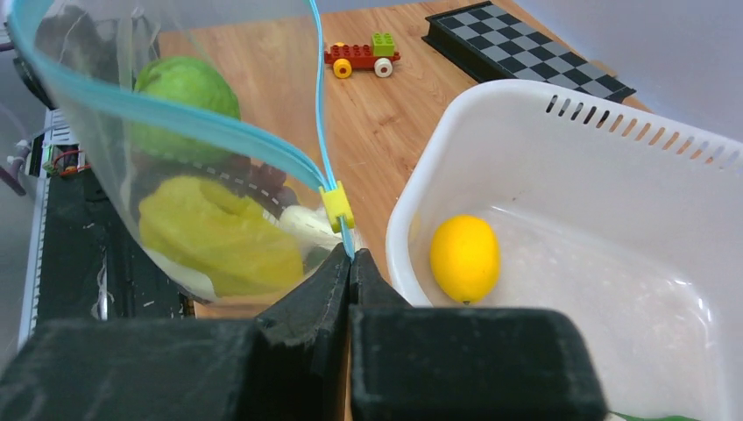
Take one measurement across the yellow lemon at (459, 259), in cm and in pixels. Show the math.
Actual span ≈ 6.2 cm
Opposite edges: (430, 259), (499, 259)
Span in pixels = 499 - 430 = 69 px
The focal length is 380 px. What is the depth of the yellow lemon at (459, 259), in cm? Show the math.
Distance from the camera = focal length × actual span / span in pixels = 380 × 6.2 / 69 = 34.1 cm
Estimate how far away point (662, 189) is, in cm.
35.8
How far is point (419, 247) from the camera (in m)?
0.39
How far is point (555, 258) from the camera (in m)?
0.41
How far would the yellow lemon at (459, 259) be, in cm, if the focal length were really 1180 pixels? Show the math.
Distance from the camera = focal length × actual span / span in pixels = 1180 × 6.2 / 69 = 106.0 cm
